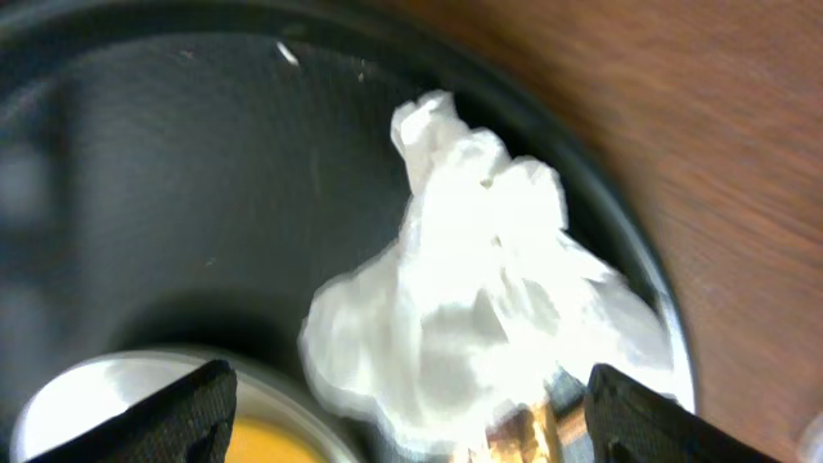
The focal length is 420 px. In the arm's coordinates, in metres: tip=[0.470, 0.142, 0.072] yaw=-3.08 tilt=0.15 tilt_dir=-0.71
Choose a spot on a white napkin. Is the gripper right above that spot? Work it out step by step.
White napkin: at (484, 304)
Spot straight below the gripper: (418, 318)
Gap right in the image ≈ 0.019 m
Gap up in the image ≈ 0.002 m
Image right, in the arm's axes = (cos(yaw), sin(yaw)) = (cos(-3.08), sin(-3.08)) = (-0.998, -0.062)
Image up, in the arm's axes = (-sin(yaw), cos(yaw)) = (0.062, -0.998)
Move = gap right × image right + gap up × image up = 0.019 × (-0.998, -0.062) + 0.002 × (0.062, -0.998) = (-0.019, -0.003) m
Goal = tip + move = (0.470, 0.142) + (-0.019, -0.003) = (0.451, 0.139) m
Length of the move = √((-0.019)² + (-0.003)²) = 0.019 m
Lined up (within 0.02 m)? 0.019 < 0.02, so yes
